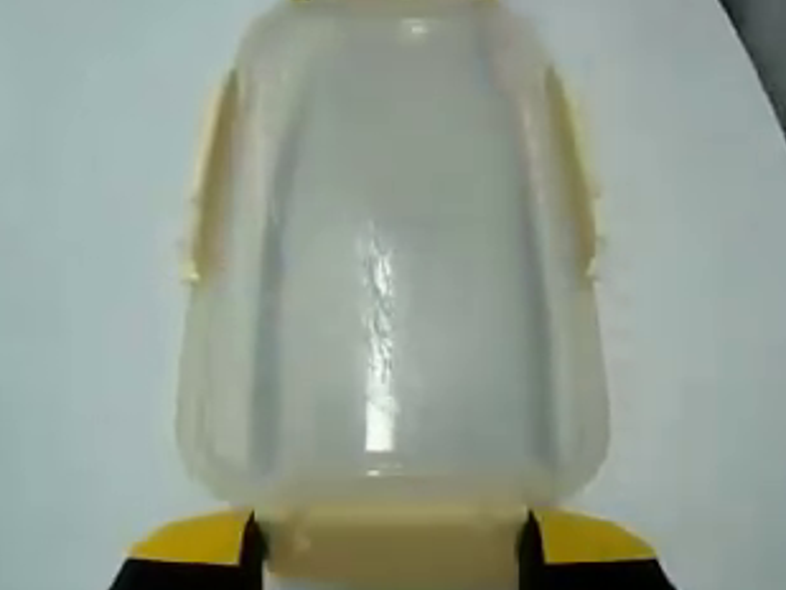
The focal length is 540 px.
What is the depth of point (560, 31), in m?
0.27
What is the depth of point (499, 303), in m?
0.20
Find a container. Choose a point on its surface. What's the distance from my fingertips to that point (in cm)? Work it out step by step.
Where the fingertips would meet: pixel (410, 471), depth ~ 12.4 cm
Container: pixel (395, 382), depth ~ 18.7 cm
Forward = object depth - fingertip depth = 18.7 - 12.4 = 6.3 cm
Right of the fingertips ~ -0.7 cm
Down from the fingertips ~ -0.8 cm
Distance = sqrt(forward**2 + right**2 + down**2) = sqrt(6.3**2 + (-0.7)**2 + (-0.8)**2) = 6.4 cm
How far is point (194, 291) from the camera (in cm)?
20.5
